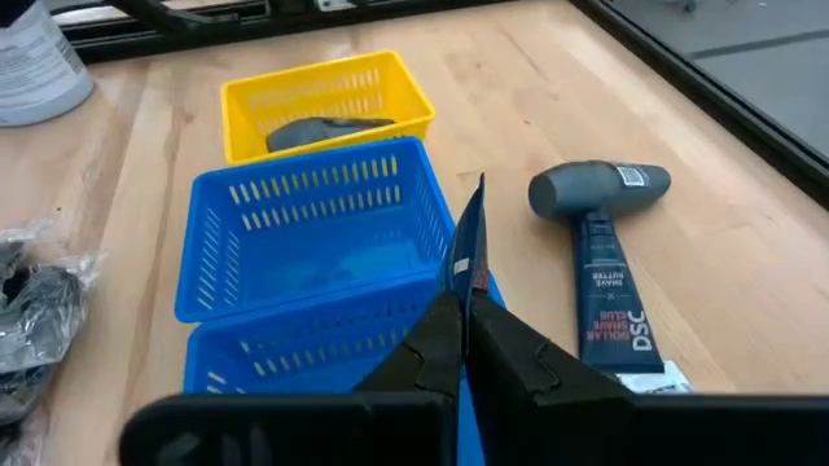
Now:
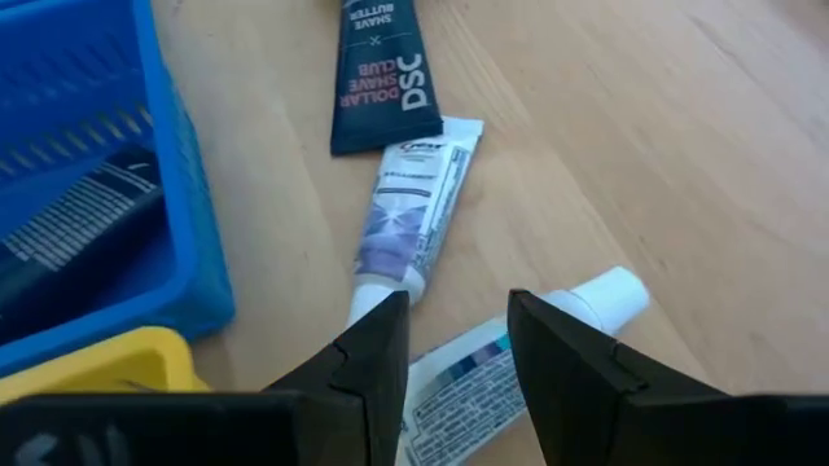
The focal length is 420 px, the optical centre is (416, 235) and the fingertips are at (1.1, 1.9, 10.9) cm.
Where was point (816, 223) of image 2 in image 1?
out of view
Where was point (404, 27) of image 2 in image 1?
[630, 291]
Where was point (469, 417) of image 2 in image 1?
out of view
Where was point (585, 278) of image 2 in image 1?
out of view
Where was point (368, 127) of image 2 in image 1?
[608, 358]
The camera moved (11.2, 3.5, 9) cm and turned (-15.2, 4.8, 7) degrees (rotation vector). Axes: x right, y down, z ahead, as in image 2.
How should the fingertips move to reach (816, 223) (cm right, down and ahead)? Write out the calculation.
Same point in image 1: out of view, so can't triangulate
Estimated depth ≈ 15.0 cm
Right of the camera ≈ 14.5 cm
Down from the camera ≈ -0.4 cm
From the fingertips = (right, down, depth) - fingertips = (14.5, -0.4, 15.0) - (1.1, 1.9, 10.9) = (13.4, -2.3, 4.1) cm
Between the fingers? no
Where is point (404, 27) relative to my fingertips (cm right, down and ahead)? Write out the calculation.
Same point in image 1: (630, 291)
Lens distortion: small
Corrected for the turn = (630, 291) rotated by (15.2, -4.8, -7) degrees = (587, 155)
Parallax in x = 587 - 404 = 183 px
Pixels from centre = 587 - 416 = 171 px
Depth = (focal length · move right - pixels from centre · move ahead) / parallax = (420 · 11.2 - 171 · 9) / 183 = (4704 - 1539) / 183 = 3165 / 183 = 17.3 cm
Right of the camera = (x - centre x) · depth / focal length = (404 - 416) · 17.3 / 420 = -0.5 cm
Down from the camera = (y - centre y) · depth / focal length = (27 - 235) · 17.3 / 420 = -8.6 cm
From the fingertips = (right, down, depth) - fingertips = (-0.5, -8.6, 17.3) - (1.1, 1.9, 10.9) = (-1.6, -10.5, 6.4) cm
Between the fingers? no
